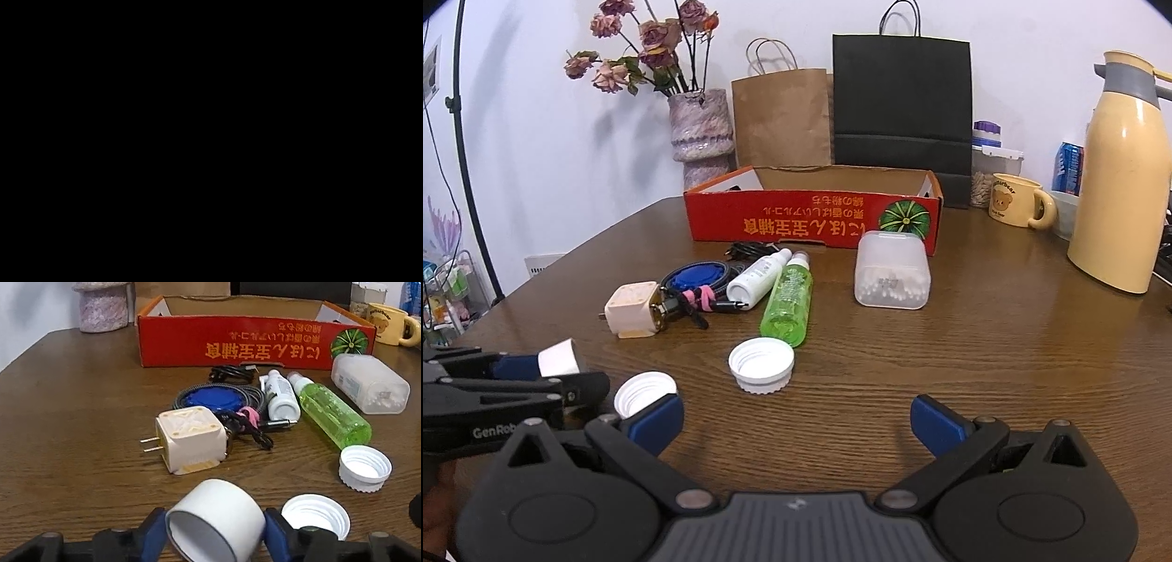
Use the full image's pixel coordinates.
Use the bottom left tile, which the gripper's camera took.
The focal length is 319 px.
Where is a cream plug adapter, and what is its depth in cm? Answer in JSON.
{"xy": [190, 438], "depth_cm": 21.7}
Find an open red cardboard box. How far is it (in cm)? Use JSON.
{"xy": [254, 348], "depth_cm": 40.5}
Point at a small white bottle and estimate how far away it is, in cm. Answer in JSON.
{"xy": [279, 402], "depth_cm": 27.4}
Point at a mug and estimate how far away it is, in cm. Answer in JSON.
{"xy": [390, 322], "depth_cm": 57.3}
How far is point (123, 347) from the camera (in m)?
0.506
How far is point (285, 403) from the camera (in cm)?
27.4
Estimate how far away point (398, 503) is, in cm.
20.3
